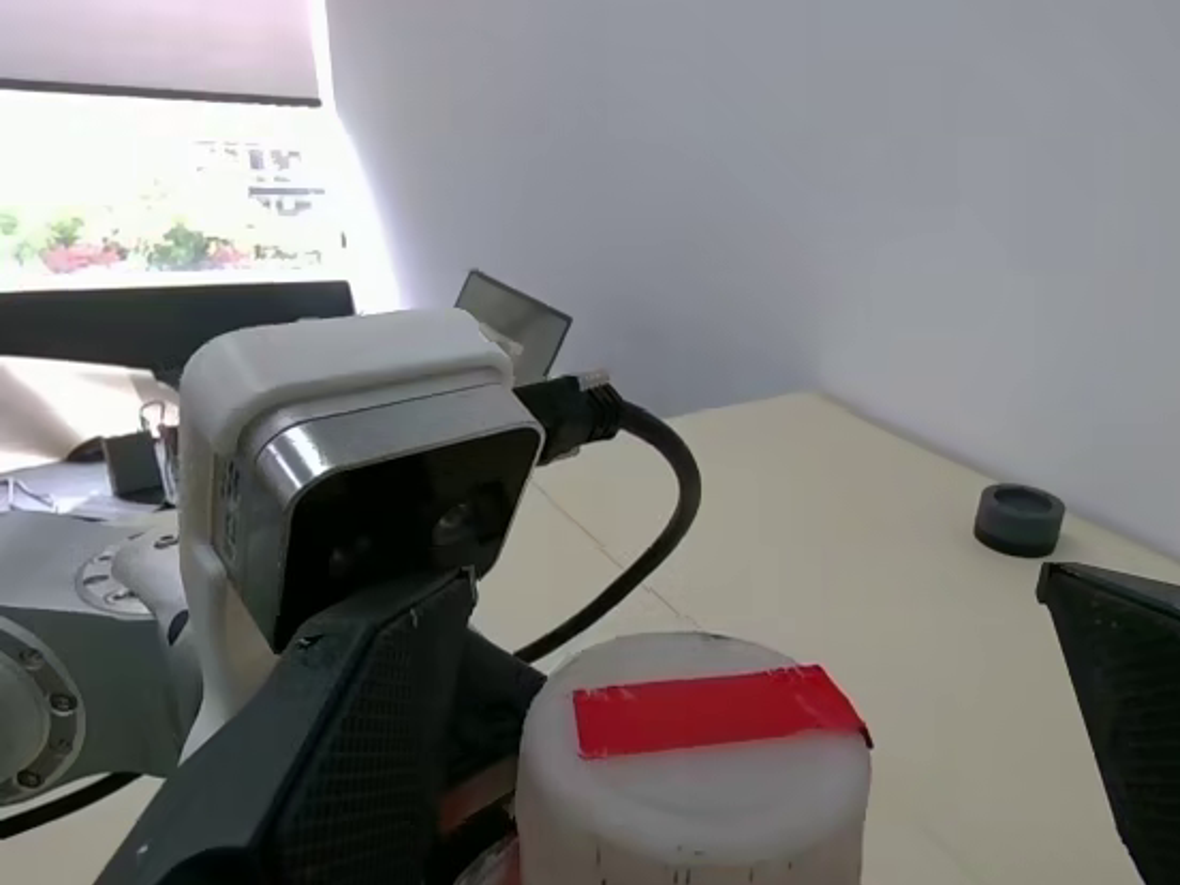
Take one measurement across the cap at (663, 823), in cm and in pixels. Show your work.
Actual size ≈ 3.7 cm
Edges: (518, 823), (864, 823)
Size in the image = 864 − 518 = 346 px
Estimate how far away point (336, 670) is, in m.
0.070
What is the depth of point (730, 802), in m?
0.082
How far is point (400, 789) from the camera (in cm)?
7.7
